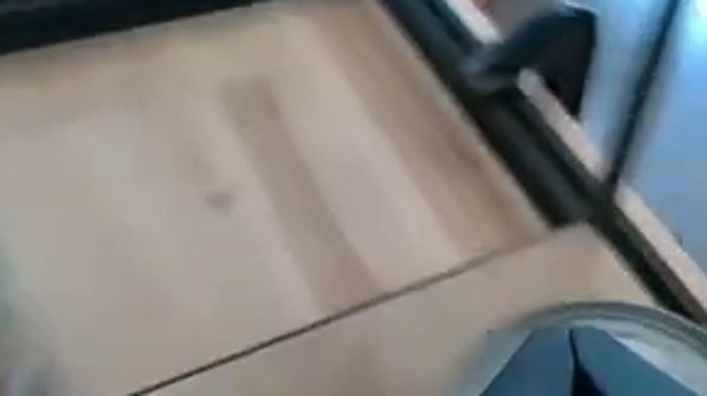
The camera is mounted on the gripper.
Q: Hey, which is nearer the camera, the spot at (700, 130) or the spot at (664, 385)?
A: The spot at (664, 385)
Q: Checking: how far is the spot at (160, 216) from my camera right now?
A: 0.319 metres
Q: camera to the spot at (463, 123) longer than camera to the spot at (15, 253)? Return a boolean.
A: True
